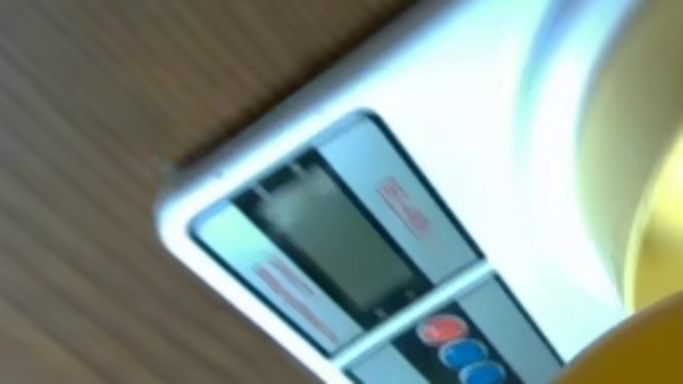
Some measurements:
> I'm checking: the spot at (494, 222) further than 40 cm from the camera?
No
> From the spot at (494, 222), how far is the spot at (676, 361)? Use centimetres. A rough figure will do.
I get 17 cm.
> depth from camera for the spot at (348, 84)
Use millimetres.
Maybe 209 mm.
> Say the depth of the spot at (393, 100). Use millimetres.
The camera is 212 mm from the spot at (393, 100).
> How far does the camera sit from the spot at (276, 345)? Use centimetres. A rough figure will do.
Its depth is about 27 cm.
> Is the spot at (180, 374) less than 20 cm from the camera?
No
